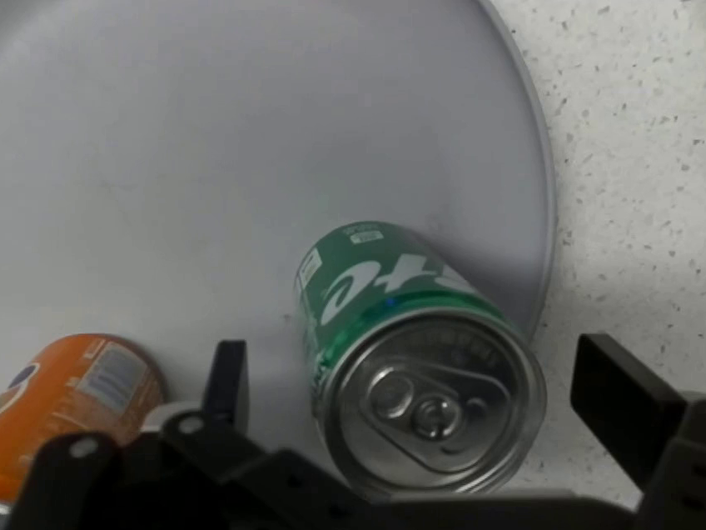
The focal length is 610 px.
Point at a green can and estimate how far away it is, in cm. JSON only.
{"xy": [416, 354], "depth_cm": 14.8}
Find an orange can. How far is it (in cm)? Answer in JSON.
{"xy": [33, 417], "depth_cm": 17.3}
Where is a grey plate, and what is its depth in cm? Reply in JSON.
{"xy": [133, 183], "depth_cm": 22.7}
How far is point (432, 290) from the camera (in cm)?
15.3
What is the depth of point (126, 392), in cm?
21.7
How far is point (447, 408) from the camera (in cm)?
15.2
